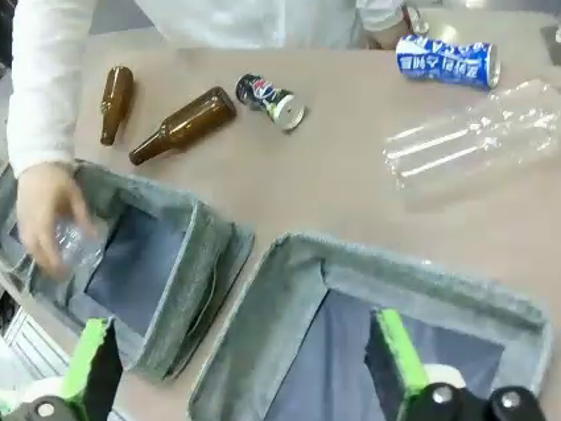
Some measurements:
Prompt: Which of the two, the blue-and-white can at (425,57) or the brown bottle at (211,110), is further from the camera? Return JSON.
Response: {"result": "brown bottle"}

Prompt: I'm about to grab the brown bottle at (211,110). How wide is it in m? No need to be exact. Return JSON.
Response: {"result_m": 0.06}

